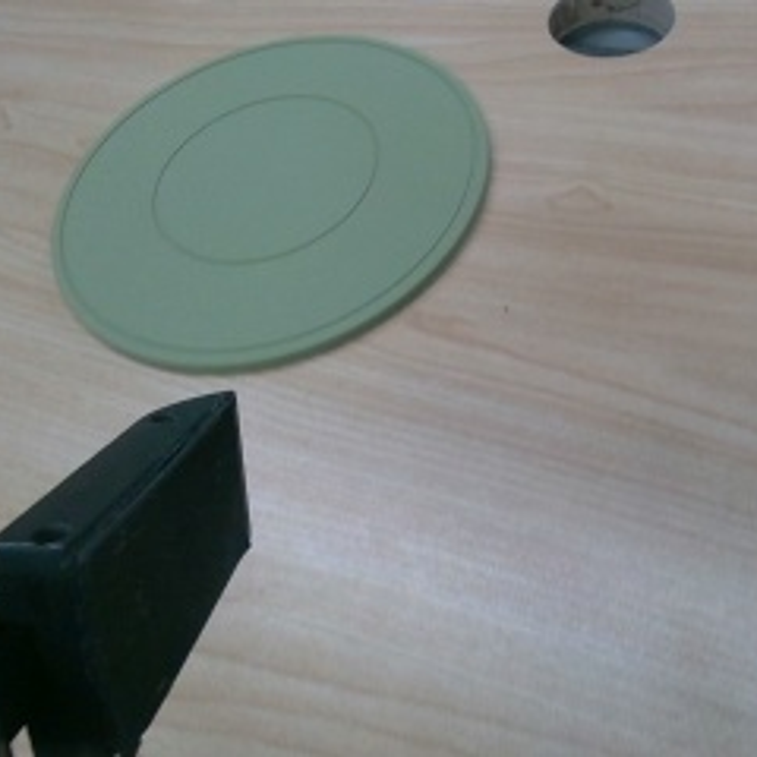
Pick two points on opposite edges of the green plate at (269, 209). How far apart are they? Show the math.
True span ≈ 16.0 cm
Edges: (57, 275), (485, 133)
Span in the image = √((485 − 57)² + (275 − 133)²) = 451 px
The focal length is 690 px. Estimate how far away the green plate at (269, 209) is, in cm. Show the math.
Depth = focal length × true span / span in the image = 690 × 16.0 / 451 = 24.5 cm
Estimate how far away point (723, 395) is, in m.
0.19
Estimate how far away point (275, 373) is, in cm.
20.8
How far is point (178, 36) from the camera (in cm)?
30.6
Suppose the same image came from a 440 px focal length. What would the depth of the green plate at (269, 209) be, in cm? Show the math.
Depth = focal length × true span / span in the image = 440 × 16.0 / 451 = 15.6 cm
